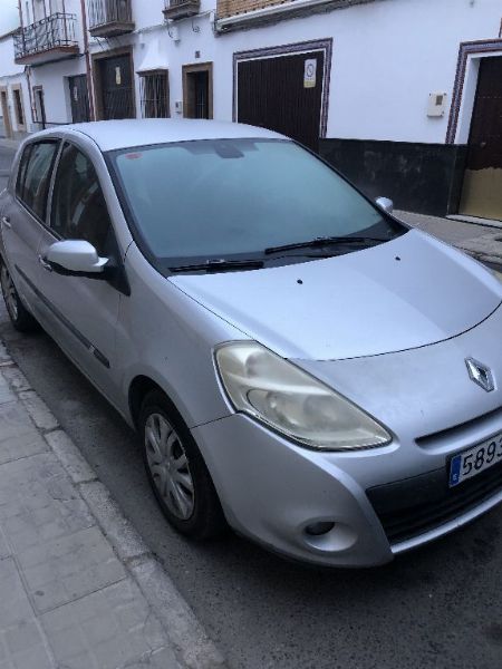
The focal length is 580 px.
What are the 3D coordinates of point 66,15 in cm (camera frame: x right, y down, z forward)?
(-647, -1120, 2042)

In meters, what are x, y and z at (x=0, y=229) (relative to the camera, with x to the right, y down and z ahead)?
(-1.90, -0.80, 4.42)

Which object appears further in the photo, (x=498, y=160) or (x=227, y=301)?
(x=498, y=160)

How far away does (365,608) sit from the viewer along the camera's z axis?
82.3 inches

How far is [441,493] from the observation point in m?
1.88

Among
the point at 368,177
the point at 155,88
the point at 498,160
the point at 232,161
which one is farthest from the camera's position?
the point at 155,88

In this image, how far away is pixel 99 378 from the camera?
9.47 feet

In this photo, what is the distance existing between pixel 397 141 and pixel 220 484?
8704 mm

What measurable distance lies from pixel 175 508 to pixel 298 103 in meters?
10.6

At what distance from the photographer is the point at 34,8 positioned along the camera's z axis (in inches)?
945

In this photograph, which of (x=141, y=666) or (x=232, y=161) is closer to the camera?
(x=141, y=666)

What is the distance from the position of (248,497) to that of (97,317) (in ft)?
4.11

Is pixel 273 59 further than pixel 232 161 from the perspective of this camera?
Yes

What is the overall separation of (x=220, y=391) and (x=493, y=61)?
316 inches

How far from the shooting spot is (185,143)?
118 inches

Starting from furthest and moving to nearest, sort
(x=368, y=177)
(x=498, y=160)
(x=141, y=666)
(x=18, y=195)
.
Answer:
(x=368, y=177) > (x=498, y=160) > (x=18, y=195) > (x=141, y=666)

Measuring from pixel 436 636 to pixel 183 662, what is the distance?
854mm

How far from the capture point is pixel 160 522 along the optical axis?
254cm

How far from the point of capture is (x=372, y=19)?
31.1 ft

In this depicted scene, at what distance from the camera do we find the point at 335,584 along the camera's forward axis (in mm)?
2184

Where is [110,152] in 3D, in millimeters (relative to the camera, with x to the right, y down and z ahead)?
(-684, -891, 2846)

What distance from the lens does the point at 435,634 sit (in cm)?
198

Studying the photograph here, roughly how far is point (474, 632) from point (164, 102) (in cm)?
1641
